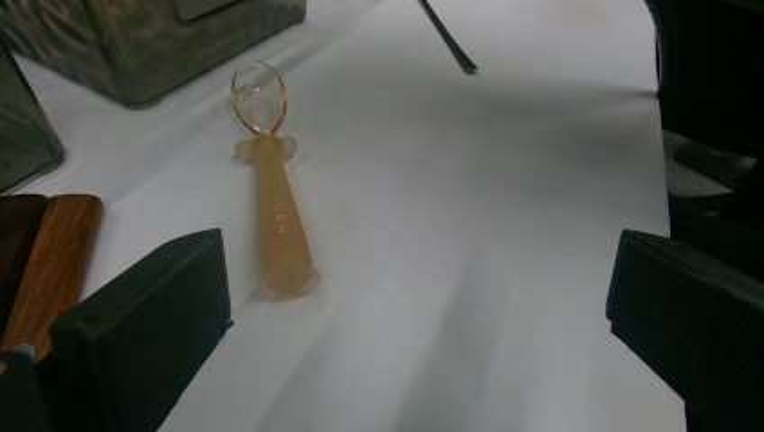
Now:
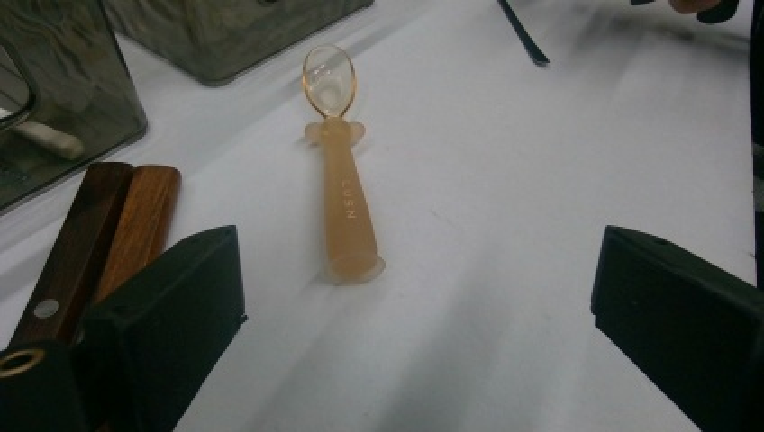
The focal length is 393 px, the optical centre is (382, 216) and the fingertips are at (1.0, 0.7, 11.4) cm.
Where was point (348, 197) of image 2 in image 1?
[279, 212]
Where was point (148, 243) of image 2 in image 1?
[64, 277]
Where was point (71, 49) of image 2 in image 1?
out of view
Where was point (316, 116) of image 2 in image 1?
[247, 133]
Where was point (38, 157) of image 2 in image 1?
out of view
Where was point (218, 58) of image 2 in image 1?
[142, 80]
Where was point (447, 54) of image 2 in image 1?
[379, 67]
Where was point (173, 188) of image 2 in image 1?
[93, 216]
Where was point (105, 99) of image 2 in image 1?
[13, 129]
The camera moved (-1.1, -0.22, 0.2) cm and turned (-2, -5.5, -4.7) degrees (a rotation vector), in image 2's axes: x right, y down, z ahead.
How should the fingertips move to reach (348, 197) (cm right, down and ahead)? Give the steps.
Same point in image 1: (279, 212)
Lens distortion: small
Corrected for the turn = (279, 212) rotated by (2, 5.5, 4.7) degrees = (320, 192)
Disparity in x = 320 − 348 = -28 px
Pixels from centre = 320 − 382 = -62 px
Depth = (focal length × move right − pixels from centre × move ahead) / disparity = (393 × (-1.1) − (-62) × 0.2) / (-28) = (-432.3 − (-12.4)) / (-28) = -419.9 / (-28) = 15.0 cm
Right of the camera = (x − centre x) × depth / focal length = (348 − 382) × 15.0 / 393 = -1.3 cm
Down from the camera = (y − centre y) × depth / focal length = (197 − 216) × 15.0 / 393 = -0.7 cm
Offset = (right, down, depth) − fingertips = (-1.3, -0.7, 15.0) − (1.0, 0.7, 11.4) = (-2.3, -1.4, 3.6) cm
Between the fingers? no
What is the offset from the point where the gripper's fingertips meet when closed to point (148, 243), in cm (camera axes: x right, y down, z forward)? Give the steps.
Same point in image 1: (64, 277)
Lens distortion: small
Corrected for the turn = (64, 277) rotated by (2, 5.5, 4.7) degrees = (120, 237)
Disparity in x = 120 − 148 = -28 px
Pixels from centre = 120 − 382 = -262 px
Depth = (focal length × move right − pixels from centre × move ahead) / disparity = (393 × (-1.1) − (-262) × 0.2) / (-28) = (-432.3 − (-52.4)) / (-28) = -379.9 / (-28) = 13.6 cm
Right of the camera = (x − centre x) × depth / focal length = (148 − 382) × 13.6 / 393 = -8.1 cm
Down from the camera = (y − centre y) × depth / focal length = (243 − 216) × 13.6 / 393 = 0.9 cm
Offset = (right, down, depth) − fingertips = (-8.1, 0.9, 13.6) − (1.0, 0.7, 11.4) = (-9.1, 0.2, 2.2) cm
Between the fingers? no
